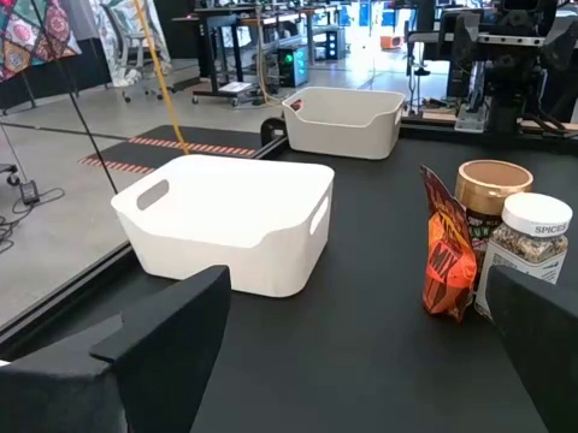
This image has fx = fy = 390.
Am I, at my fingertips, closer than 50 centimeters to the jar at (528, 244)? yes
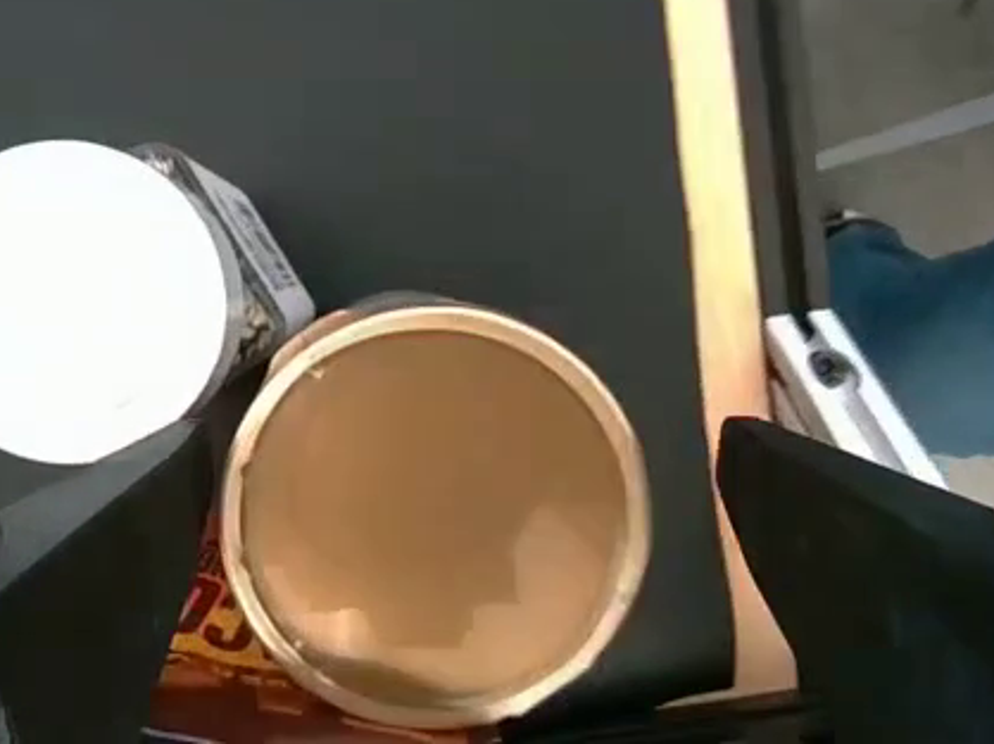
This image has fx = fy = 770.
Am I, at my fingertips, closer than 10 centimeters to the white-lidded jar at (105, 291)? yes
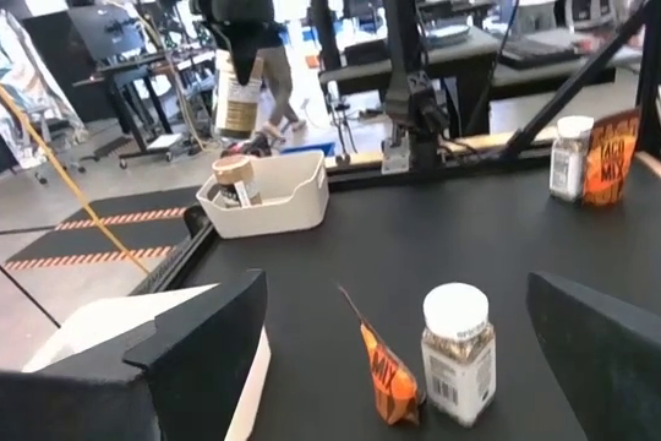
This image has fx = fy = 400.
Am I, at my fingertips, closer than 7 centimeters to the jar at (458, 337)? no
